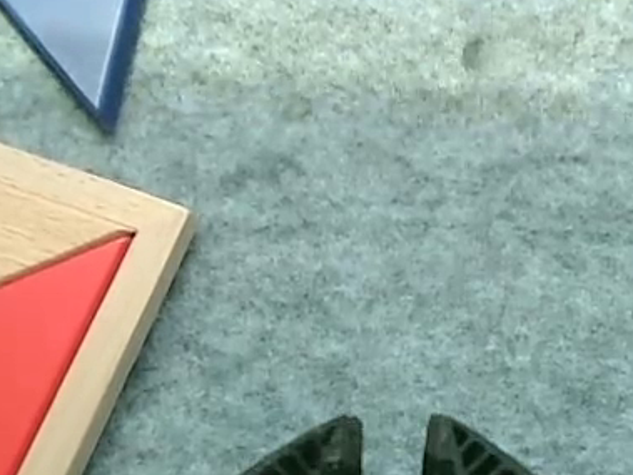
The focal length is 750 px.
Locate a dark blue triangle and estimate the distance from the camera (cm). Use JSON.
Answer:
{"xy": [70, 9], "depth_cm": 20.9}

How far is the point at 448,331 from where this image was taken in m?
0.18

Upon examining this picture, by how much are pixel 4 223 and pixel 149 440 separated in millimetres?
61

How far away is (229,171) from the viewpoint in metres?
0.20

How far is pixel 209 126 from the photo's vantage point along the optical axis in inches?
8.01

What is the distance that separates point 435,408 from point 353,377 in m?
0.02

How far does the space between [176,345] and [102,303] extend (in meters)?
0.02

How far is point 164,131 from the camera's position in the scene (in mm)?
204

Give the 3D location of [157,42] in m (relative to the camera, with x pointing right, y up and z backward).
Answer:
(-0.042, 0.052, -0.215)

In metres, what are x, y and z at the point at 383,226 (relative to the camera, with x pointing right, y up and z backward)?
(0.017, 0.003, -0.189)

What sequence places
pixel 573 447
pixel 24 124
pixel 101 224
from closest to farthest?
pixel 573 447 → pixel 101 224 → pixel 24 124

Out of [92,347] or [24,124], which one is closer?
[92,347]

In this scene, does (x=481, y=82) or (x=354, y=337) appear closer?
(x=354, y=337)

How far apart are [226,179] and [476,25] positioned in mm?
81

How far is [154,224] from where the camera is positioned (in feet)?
0.60

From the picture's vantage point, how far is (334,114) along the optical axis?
20.2 cm

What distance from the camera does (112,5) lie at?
0.683 ft

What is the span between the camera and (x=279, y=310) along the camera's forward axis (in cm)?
18.3
